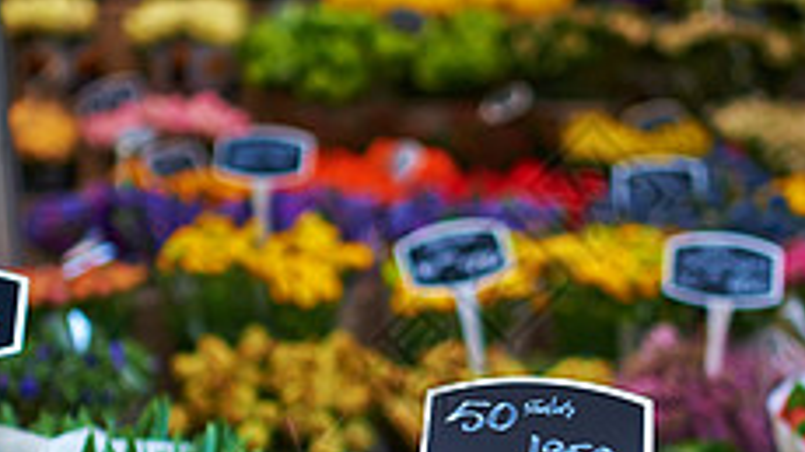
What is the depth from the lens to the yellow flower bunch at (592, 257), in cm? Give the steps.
Opposite edges: (517, 245), (662, 267)
True span across the view ≈ 31.1 cm
Apparent span = √((662 - 517)² + (267 - 245)²) = 147 px
Focal length ≈ 1390 px
Distance from the camera = focal length × true span / apparent span = 1390 × 31.1 / 147 = 294.1 cm
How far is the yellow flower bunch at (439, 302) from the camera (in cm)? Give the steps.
Opposite edges: (391, 289), (535, 286)
True span across the view ≈ 29.3 cm
Apparent span = √((535 - 391)² + (289 - 286)²) = 144 px
Distance from the camera = focal length × true span / apparent span = 1390 × 29.3 / 144 = 282.8 cm
